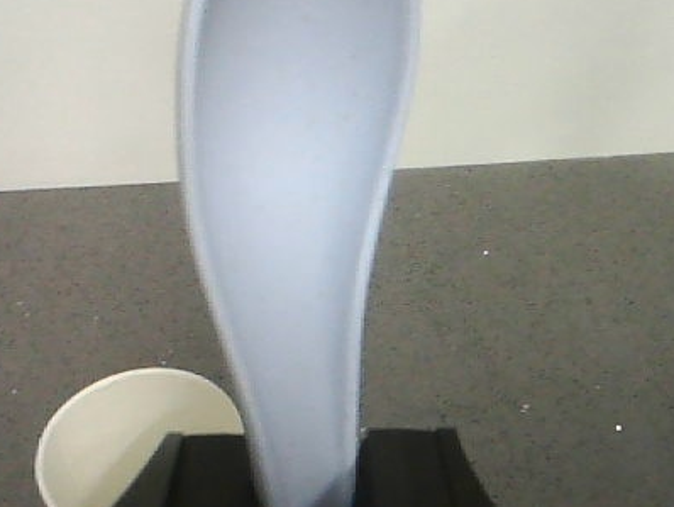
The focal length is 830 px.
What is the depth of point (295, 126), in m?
0.11
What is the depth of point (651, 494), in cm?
50.1
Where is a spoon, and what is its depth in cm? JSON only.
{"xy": [297, 161], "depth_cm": 11.0}
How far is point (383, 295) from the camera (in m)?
0.62
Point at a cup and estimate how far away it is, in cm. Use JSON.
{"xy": [134, 441], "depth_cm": 41.9}
